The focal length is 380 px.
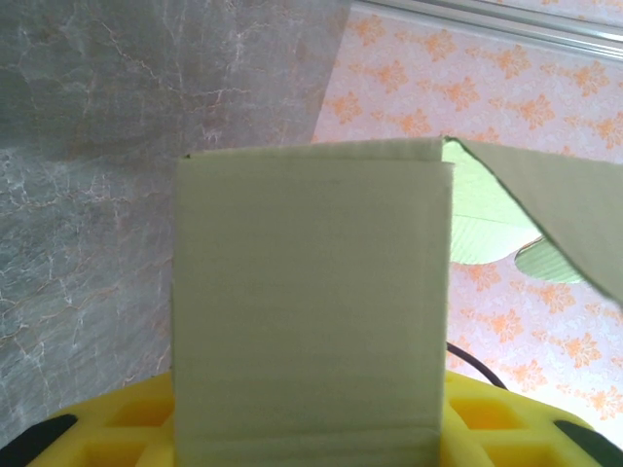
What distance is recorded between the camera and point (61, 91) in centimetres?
15.2

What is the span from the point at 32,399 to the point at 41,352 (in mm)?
26

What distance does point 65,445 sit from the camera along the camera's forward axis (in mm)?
56

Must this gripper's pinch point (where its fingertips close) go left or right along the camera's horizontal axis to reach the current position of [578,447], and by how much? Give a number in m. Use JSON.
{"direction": "right", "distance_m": 0.038}

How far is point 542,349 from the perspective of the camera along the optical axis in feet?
2.065

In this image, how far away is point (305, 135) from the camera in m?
0.576

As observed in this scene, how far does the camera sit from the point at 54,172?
0.527 ft

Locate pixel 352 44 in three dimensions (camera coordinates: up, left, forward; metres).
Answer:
(0.337, -0.082, 0.675)

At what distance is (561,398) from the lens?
629 mm

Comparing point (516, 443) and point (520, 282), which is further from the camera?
point (520, 282)

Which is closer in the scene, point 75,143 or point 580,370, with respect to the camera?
point 75,143

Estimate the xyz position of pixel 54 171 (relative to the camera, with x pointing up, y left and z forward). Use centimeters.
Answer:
(2.7, 10.7, 16.0)

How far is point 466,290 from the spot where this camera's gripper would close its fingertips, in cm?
61.3

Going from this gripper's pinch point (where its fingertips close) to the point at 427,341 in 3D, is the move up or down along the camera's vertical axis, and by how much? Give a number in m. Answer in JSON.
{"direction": "up", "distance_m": 0.018}

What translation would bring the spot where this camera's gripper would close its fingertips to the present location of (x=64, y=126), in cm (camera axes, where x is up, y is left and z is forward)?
(8.0, 10.2, 6.5)

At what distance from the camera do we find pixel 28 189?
151 mm

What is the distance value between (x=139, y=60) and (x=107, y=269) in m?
0.113

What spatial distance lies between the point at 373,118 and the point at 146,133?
0.518 m

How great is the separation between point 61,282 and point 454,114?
62.8 centimetres

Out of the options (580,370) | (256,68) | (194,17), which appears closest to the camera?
(194,17)

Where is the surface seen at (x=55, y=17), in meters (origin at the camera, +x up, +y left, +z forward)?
(0.080, 0.093, 0.140)

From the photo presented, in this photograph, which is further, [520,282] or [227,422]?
[520,282]

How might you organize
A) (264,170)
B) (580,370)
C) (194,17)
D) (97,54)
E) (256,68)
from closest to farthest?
(264,170) → (97,54) → (194,17) → (256,68) → (580,370)

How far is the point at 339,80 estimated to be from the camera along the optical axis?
0.677 metres

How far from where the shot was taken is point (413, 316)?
0.190 feet

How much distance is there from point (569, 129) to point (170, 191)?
0.640 m

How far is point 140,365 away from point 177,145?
0.553 ft
